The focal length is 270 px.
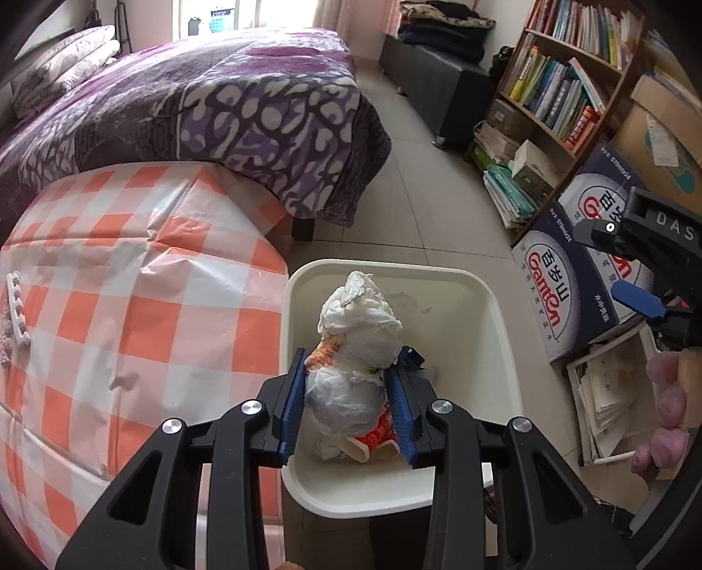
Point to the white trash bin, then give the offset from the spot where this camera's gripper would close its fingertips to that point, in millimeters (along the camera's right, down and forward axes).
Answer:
[395, 270], offset (50, -55, 135)

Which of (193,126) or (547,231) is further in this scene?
(547,231)

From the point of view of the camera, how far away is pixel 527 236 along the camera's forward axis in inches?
25.13

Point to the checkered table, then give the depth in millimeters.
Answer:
(132, 285), 199 millimeters

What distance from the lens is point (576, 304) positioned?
0.46 m

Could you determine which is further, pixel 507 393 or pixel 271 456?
pixel 507 393

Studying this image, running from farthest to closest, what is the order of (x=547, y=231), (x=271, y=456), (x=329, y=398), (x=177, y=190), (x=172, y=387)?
1. (x=547, y=231)
2. (x=177, y=190)
3. (x=172, y=387)
4. (x=329, y=398)
5. (x=271, y=456)

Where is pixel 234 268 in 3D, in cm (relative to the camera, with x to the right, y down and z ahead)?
(-10.8, -2.1, 24.8)

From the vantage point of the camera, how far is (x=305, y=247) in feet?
1.93

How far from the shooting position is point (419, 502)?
0.15 m

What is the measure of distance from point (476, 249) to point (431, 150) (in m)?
0.53

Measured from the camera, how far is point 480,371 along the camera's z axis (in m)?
0.27

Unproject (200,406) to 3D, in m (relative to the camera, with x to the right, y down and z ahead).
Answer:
(-0.109, 0.088, 0.169)

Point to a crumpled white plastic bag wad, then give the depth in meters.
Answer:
(356,351), 0.101 meters

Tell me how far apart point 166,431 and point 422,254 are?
0.65m

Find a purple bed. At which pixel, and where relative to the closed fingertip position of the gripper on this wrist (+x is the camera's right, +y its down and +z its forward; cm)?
(198, 101), offset (-22.3, -32.1, 15.9)

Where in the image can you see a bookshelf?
(557, 88)

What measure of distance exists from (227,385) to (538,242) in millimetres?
769

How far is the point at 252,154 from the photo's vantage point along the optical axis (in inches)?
13.68

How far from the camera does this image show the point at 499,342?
0.807 ft

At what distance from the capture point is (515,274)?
674 mm

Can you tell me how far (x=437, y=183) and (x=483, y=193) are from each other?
0.656ft

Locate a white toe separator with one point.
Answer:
(16,307)
